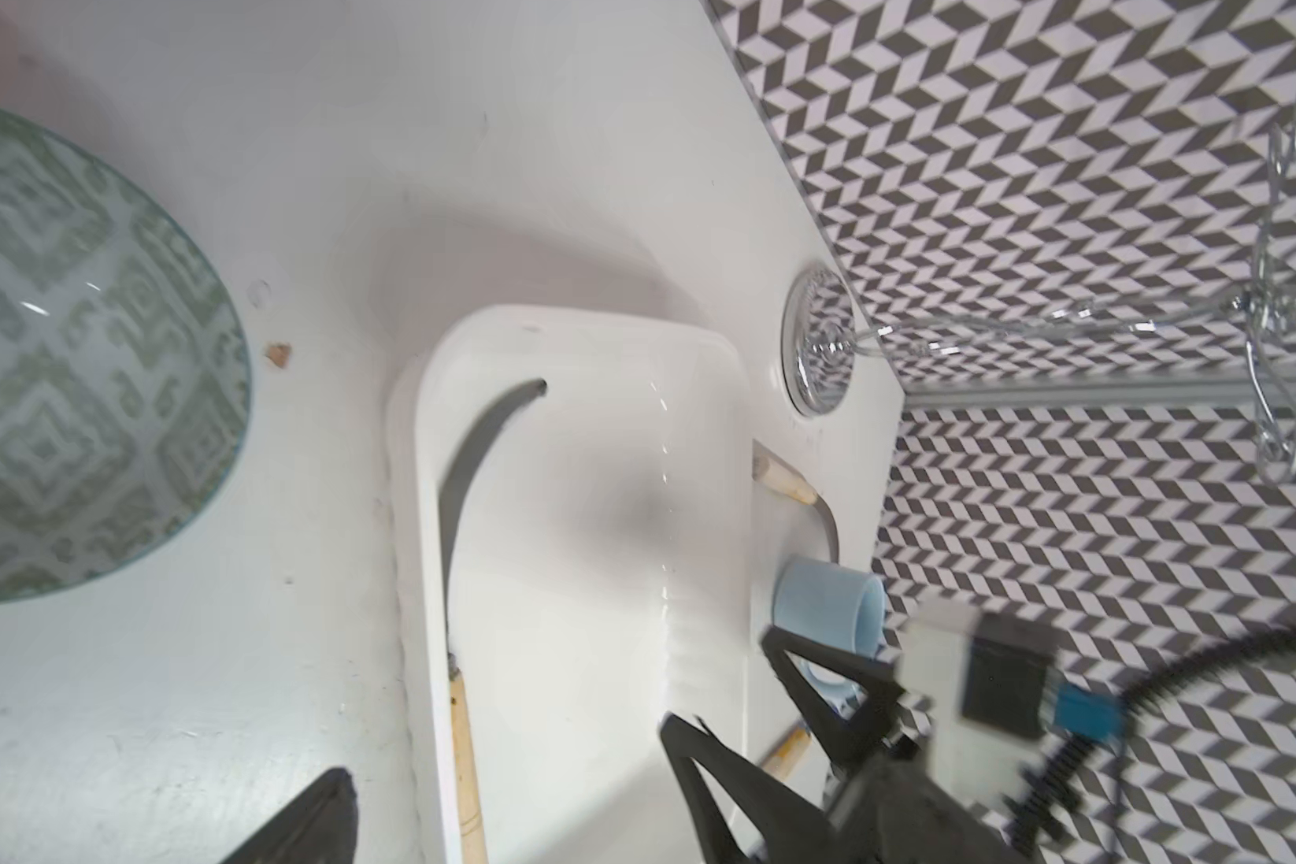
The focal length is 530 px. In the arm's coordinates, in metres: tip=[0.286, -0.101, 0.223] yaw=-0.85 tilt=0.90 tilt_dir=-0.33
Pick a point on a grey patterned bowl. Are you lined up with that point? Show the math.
Grey patterned bowl: at (20, 351)
Where the gripper would land, going straight down: (248, 580)
Error right in the image: about -0.064 m
Error up in the image: about 0.084 m
Image right, in the arm's axes = (cos(yaw), sin(yaw)) = (cos(-0.85), sin(-0.85)) = (0.660, -0.751)
Image up, in the arm's axes = (-sin(yaw), cos(yaw)) = (0.751, 0.660)
Move = error right * image right + error up * image up = -0.064 * (0.660, -0.751) + 0.084 * (0.751, 0.660) = (0.021, 0.104) m
New position = tip + move = (0.286, -0.101) + (0.021, 0.104) = (0.307, 0.003) m
Length of the move = sqrt(0.021^2 + 0.104^2) = 0.106 m
Lined up (within 0.02 m)? 0.106 >= 0.02, so no
